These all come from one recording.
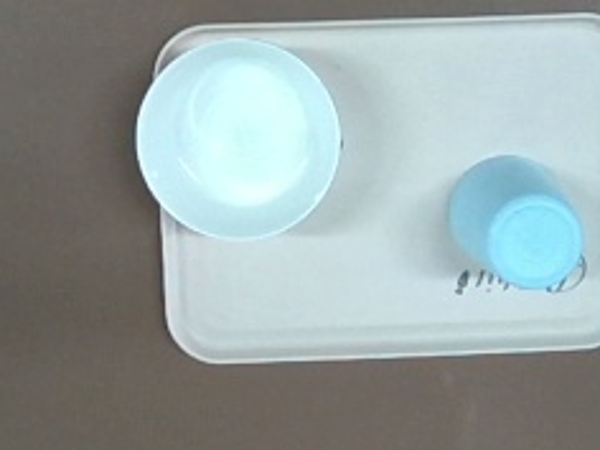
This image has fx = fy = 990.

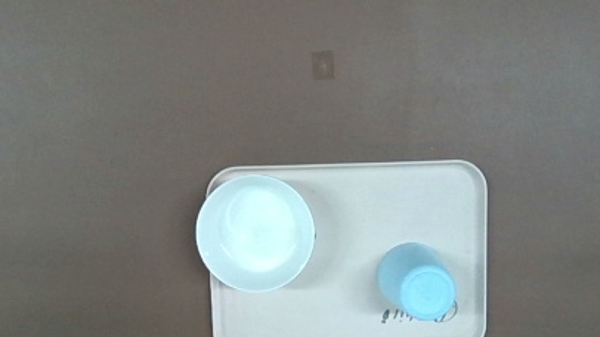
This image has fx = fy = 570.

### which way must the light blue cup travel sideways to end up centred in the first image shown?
left

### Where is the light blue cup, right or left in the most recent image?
right

